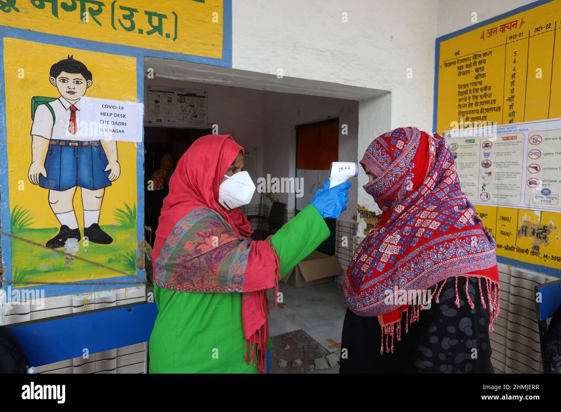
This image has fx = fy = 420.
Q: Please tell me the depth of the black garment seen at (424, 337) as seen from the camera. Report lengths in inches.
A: That's 49.6 inches.
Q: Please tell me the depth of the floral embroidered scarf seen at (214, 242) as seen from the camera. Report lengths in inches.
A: That's 53.5 inches.
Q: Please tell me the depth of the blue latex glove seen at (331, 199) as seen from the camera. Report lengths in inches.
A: That's 61.1 inches.
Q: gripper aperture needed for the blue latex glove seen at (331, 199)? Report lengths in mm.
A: I'd estimate 114 millimeters.
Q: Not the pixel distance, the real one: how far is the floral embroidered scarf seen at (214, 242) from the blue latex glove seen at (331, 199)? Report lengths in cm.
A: 46.6 centimeters
